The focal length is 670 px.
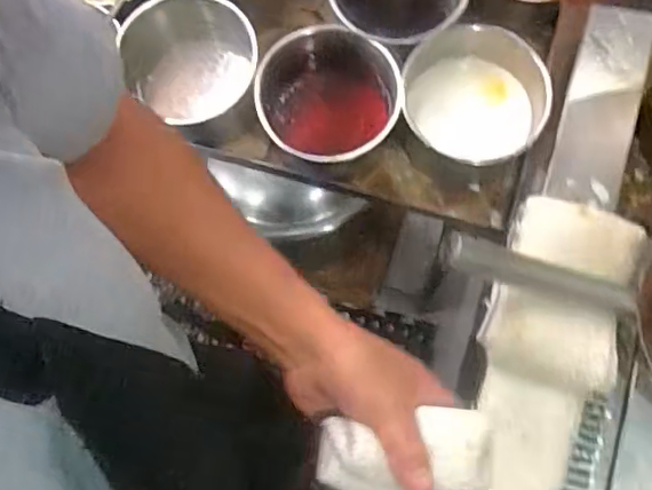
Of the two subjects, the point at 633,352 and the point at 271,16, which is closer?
the point at 633,352

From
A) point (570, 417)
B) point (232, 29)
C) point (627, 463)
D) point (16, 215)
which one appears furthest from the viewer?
point (232, 29)

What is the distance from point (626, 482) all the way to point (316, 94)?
52.3 cm

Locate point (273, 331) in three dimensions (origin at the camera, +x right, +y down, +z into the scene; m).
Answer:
(-0.034, 0.057, 0.442)

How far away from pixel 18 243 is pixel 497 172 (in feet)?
1.912

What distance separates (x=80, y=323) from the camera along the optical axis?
10.20 inches

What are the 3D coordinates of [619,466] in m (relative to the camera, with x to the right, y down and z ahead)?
(0.301, 0.227, 0.685)

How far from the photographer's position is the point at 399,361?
457 millimetres

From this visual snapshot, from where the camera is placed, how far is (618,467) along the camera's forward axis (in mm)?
685

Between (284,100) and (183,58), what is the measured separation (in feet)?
0.406

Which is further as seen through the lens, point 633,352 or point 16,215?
point 633,352

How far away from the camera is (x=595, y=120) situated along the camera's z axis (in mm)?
710

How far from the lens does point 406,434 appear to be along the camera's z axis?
0.428 m

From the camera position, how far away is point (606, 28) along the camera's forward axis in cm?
71.2

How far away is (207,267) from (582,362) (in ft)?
1.205

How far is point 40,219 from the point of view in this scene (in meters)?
0.254

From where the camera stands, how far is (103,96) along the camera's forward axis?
1.248 feet

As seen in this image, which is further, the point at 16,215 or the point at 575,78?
the point at 575,78

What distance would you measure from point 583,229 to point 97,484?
50.4 centimetres

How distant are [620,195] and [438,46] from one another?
0.845ft

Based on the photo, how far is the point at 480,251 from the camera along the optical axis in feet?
1.936

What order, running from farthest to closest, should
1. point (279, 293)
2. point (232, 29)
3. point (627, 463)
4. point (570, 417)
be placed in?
point (232, 29) > point (627, 463) > point (570, 417) > point (279, 293)

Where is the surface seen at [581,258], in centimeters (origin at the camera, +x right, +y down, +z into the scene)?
(23.8, 1.2, 62.2)
